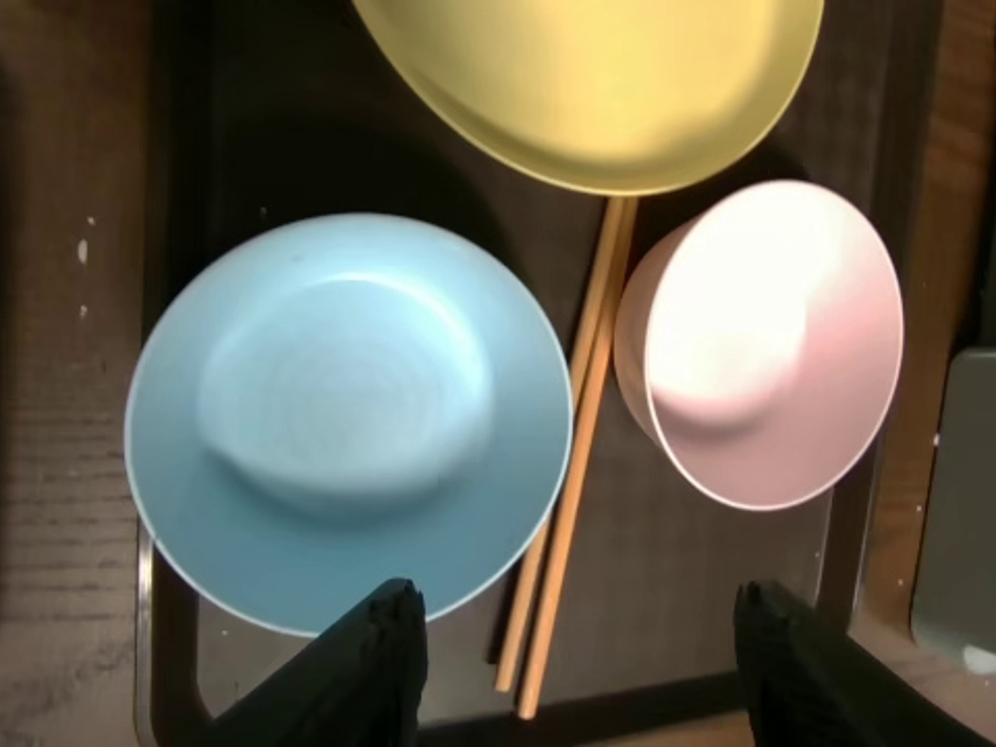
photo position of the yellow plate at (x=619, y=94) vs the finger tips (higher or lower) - higher
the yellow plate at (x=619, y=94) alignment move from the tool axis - right: 0.02m and up: 0.06m
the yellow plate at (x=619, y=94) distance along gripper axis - 0.20m
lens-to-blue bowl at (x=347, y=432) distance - 0.23m
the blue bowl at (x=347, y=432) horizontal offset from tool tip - left: 0.08m
